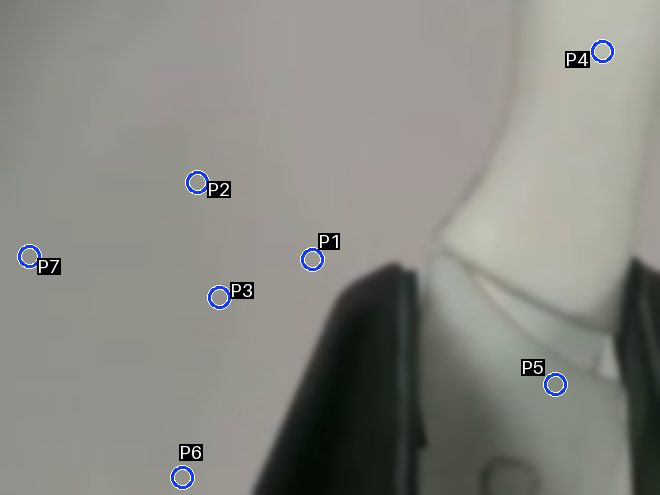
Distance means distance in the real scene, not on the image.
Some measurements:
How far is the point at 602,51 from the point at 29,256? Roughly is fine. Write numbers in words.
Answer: twenty-seven centimetres
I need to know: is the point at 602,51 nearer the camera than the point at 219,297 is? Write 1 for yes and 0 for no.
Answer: 1
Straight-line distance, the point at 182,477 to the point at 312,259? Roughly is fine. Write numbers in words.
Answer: eight centimetres
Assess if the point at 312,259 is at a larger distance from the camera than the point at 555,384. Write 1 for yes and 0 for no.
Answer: 1
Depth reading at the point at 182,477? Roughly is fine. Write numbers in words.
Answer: thirty-one centimetres
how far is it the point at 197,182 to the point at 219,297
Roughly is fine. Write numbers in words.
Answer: four centimetres
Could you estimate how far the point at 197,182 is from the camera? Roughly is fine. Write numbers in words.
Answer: thirty-five centimetres
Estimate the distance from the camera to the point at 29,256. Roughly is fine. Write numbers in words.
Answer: thirty-five centimetres
